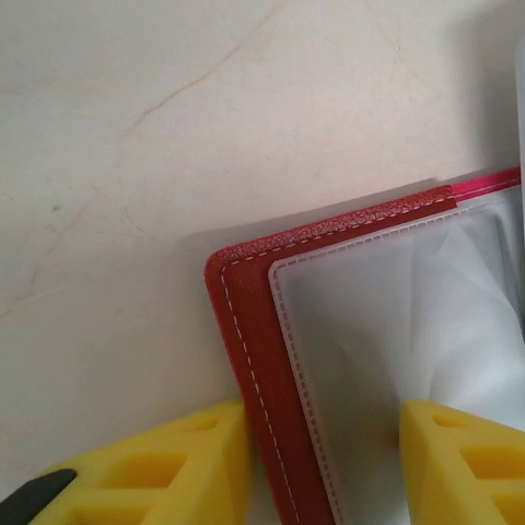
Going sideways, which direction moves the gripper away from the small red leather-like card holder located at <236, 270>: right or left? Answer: Right.
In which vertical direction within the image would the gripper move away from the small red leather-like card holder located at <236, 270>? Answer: Down.
